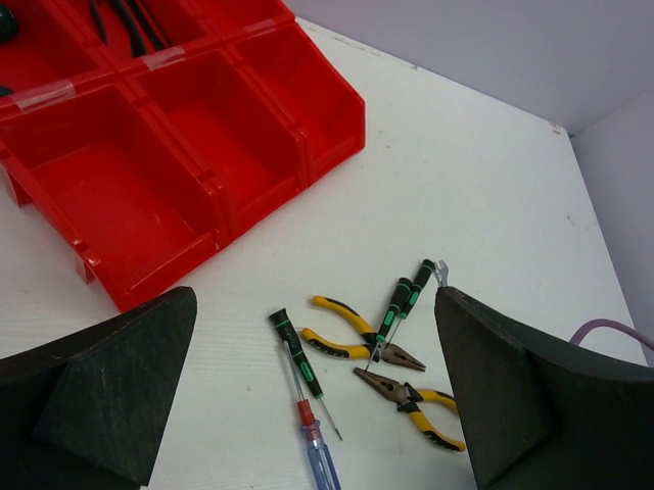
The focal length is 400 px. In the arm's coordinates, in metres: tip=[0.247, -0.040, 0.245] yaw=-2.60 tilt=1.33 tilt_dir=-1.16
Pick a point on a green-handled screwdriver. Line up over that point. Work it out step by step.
Green-handled screwdriver: pixel (280, 321)
Spot straight below the gripper: (191, 370)
Offset right in the image ≈ 0.080 m
Offset up in the image ≈ 0.052 m
Image right, in the arm's axes = (cos(yaw), sin(yaw)) = (cos(-2.60), sin(-2.60)) = (-0.857, -0.516)
Image up, in the arm's axes = (-sin(yaw), cos(yaw)) = (0.516, -0.857)
Move = offset right × image right + offset up × image up = 0.080 × (-0.857, -0.516) + 0.052 × (0.516, -0.857) = (-0.042, -0.086) m
New position = tip + move = (0.247, -0.040) + (-0.042, -0.086) = (0.205, -0.126) m
Length of the move = √((-0.042)² + (-0.086)²) = 0.096 m
Lined up to begin with (within 0.02 m)? 0.096 ≥ 0.02, so no
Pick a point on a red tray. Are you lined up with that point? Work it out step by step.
Red tray: pixel (153, 157)
Spot straight below the gripper: (191, 370)
Offset right in the image ≈ -0.065 m
Offset up in the image ≈ 0.184 m
Image right, in the arm's axes = (cos(yaw), sin(yaw)) = (cos(-2.60), sin(-2.60)) = (-0.857, -0.516)
Image up, in the arm's axes = (-sin(yaw), cos(yaw)) = (0.516, -0.857)
Move = offset right × image right + offset up × image up = -0.065 × (-0.857, -0.516) + 0.184 × (0.516, -0.857) = (0.151, -0.124) m
New position = tip + move = (0.247, -0.040) + (0.151, -0.124) = (0.398, -0.164) m
Length of the move = √(0.151² + (-0.124)²) = 0.195 m
Lined up (within 0.02 m)? 0.195 ≥ 0.02, so no
